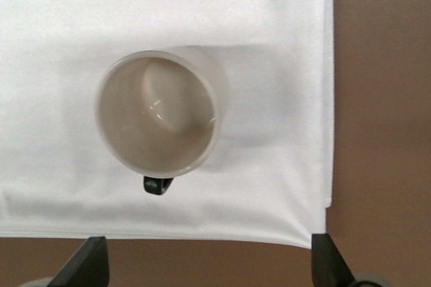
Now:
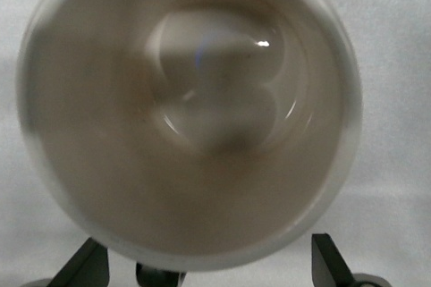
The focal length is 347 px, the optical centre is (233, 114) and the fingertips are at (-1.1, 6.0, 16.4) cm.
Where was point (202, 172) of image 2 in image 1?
[174, 139]
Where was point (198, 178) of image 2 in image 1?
[174, 143]
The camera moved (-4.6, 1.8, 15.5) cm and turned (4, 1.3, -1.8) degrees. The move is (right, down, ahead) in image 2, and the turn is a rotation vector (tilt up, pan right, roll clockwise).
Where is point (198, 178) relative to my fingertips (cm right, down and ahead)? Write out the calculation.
Same point in image 1: (174, 143)
Lens distortion: small
Without the rotation = (174, 143) rotated by (-4, -1.3, 1.8) degrees = (164, 166)
Shift in x = 164 - 198 = -34 px
Pixels from centre = 164 - 233 = -69 px
Depth = (focal length × move right - pixels from centre × move ahead) / shift = (347 × (-4.6) - (-69) × 15.5) / (-34) = (-1596.2 - (-1069.5)) / (-34) = -526.7 / (-34) = 15.5 cm
Right of the camera = (x - centre x) × depth / focal length = (198 - 233) × 15.5 / 347 = -1.6 cm
Down from the camera = (y - centre y) × depth / focal length = (178 - 114) × 15.5 / 347 = 2.9 cm
Offset = (right, down, depth) - fingertips = (-1.6, 2.9, 15.5) - (-1.1, 6.0, 16.4) = (-0.5, -3.1, -0.9) cm
Is that point where the fingertips would close? no
